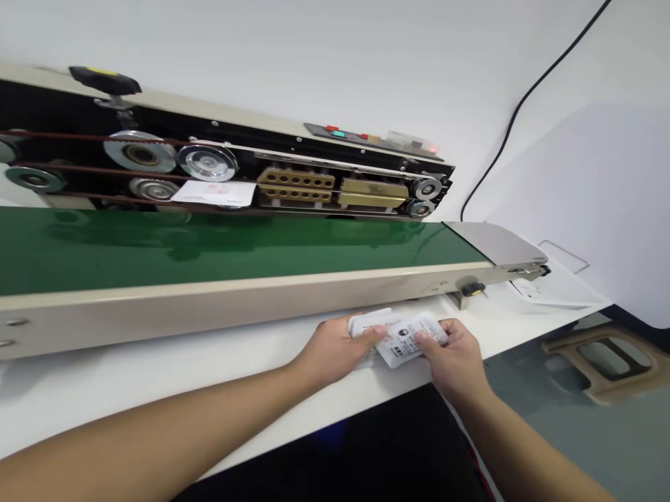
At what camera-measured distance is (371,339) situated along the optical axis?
0.832ft

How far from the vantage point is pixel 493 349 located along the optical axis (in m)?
0.341

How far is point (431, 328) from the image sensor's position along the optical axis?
0.868 feet

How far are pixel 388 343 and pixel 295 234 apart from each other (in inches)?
10.33

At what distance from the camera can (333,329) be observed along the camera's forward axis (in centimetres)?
26.3

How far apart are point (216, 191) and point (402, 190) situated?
0.800 ft

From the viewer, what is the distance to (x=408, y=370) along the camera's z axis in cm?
27.5

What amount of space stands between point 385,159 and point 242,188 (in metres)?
0.219

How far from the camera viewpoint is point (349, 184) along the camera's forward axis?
321 mm

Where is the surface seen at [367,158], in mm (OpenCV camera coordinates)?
(54, -197, 354)

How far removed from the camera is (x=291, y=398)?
22.1cm

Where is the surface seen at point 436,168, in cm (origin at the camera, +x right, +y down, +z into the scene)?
(18.0, -19.4, 36.8)

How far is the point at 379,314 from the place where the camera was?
0.928 ft

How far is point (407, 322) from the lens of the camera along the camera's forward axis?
0.269 meters

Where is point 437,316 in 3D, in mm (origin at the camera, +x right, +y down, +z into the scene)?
(183, 156, 370)
